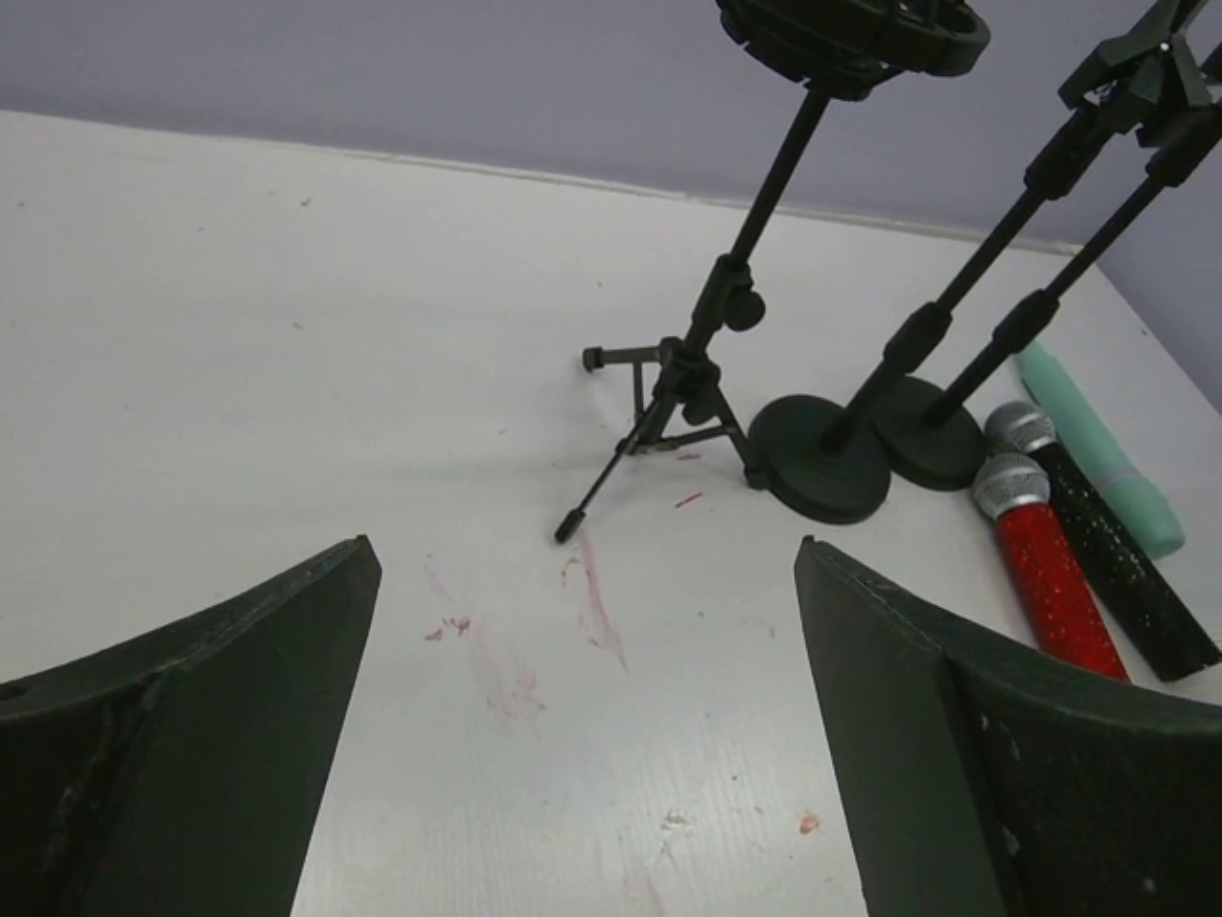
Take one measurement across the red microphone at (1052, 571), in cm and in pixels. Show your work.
Real size ≈ 4.1 cm
Edge pixels: (1018, 587), (1076, 562)
Apparent size = √((1076 - 1018)² + (587 - 562)²) = 63 px
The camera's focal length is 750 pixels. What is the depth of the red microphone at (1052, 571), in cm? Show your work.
Distance from the camera = focal length × real size / apparent size = 750 × 4.1 / 63 = 48.8 cm
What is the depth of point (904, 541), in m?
0.530
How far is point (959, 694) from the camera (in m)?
0.081
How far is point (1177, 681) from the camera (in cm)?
52.4
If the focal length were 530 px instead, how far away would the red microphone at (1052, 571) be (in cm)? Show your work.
Distance from the camera = focal length × real size / apparent size = 530 × 4.1 / 63 = 34.5 cm
